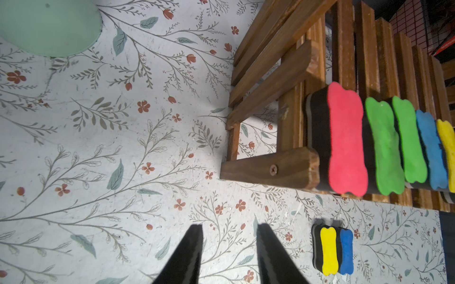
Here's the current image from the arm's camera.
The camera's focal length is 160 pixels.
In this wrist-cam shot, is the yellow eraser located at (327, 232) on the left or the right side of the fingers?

right

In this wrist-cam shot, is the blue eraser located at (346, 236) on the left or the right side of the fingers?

right

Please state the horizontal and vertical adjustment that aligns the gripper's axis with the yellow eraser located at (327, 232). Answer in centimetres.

17.7 to the right / 17.1 down

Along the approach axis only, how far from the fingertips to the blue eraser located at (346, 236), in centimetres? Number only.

12.5

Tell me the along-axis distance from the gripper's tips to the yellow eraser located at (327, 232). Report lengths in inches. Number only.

4.7

